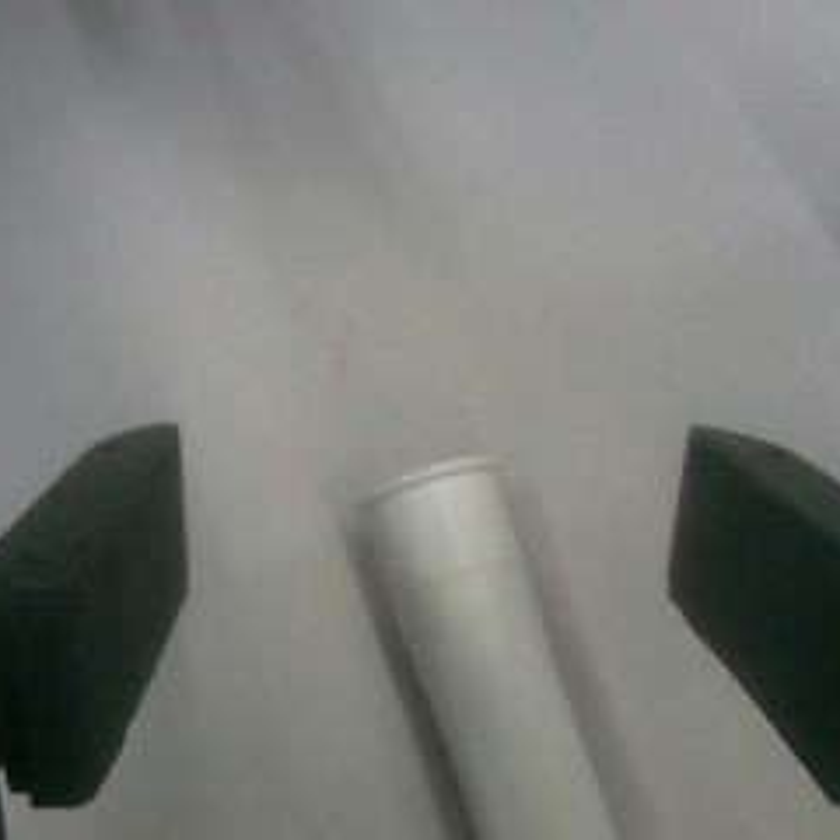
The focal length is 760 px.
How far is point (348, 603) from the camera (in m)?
0.147
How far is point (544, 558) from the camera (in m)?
0.148
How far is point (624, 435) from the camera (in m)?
0.155
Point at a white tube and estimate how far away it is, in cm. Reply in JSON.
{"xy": [456, 572], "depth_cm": 12.3}
